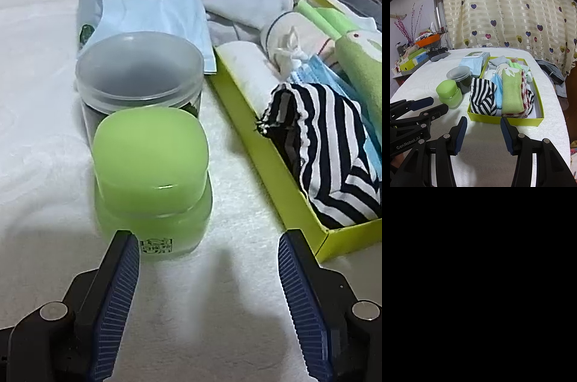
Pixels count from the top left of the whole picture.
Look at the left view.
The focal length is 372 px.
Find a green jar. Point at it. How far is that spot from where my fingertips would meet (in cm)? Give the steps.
Where the fingertips would meet: pixel (205, 239), depth ≈ 13.1 cm
Green jar: pixel (151, 183), depth ≈ 13.8 cm
Forward = object depth - fingertip depth = 13.8 - 13.1 = 0.7 cm
Right of the fingertips ≈ -2.0 cm
Down from the fingertips ≈ -2.0 cm
Total distance = sqrt(forward^2 + right^2 + down^2) = sqrt(0.7^2 + (-2.0)^2 + (-2.0)^2) = 2.9 cm
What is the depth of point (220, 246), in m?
0.18
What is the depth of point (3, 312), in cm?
14.3
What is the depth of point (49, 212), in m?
0.19
